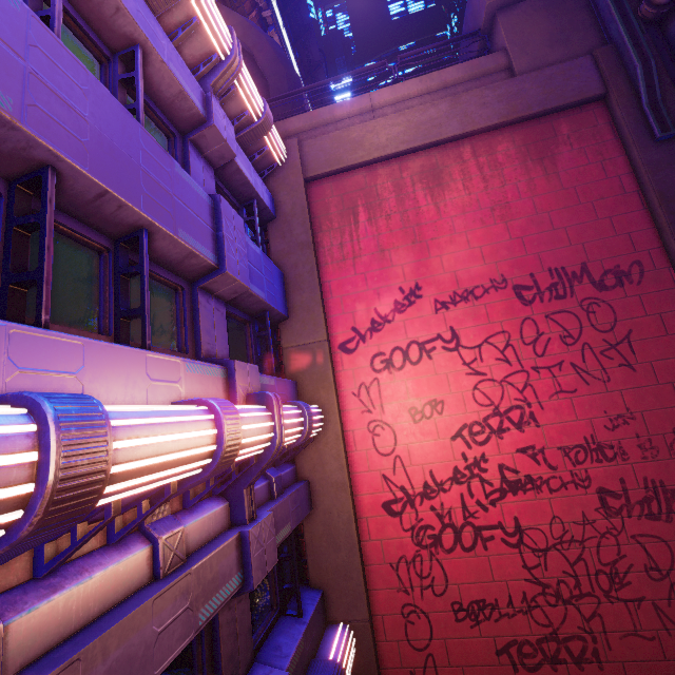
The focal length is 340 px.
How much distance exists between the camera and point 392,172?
9508mm

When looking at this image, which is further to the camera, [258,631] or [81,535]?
[258,631]

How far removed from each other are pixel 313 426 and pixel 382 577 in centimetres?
379

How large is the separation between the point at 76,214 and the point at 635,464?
413 inches

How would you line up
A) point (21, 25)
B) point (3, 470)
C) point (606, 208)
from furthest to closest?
point (606, 208) → point (21, 25) → point (3, 470)

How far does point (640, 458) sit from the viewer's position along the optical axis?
7074 mm

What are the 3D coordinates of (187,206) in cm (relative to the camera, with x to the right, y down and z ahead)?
(-225, -197, 506)

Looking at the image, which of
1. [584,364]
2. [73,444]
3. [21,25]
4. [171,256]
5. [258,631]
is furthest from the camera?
[584,364]

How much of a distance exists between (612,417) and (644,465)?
108 cm

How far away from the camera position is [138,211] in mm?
3994

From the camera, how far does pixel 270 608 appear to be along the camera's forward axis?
6559 millimetres

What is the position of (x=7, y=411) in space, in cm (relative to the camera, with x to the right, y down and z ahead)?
(-184, 42, 189)

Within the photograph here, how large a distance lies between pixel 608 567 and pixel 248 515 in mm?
7321

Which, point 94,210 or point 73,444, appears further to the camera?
point 94,210

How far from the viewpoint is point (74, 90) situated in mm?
3393

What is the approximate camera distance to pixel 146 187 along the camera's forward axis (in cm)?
420

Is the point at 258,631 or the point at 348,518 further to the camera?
the point at 348,518

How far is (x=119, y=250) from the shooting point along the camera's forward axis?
4.20 metres

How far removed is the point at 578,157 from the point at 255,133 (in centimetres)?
819

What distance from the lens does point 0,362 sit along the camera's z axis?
2.31 meters

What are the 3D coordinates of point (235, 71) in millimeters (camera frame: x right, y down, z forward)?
(-2137, -5591, 7086)

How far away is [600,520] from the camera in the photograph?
7.01 meters

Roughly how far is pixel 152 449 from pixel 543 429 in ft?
25.7
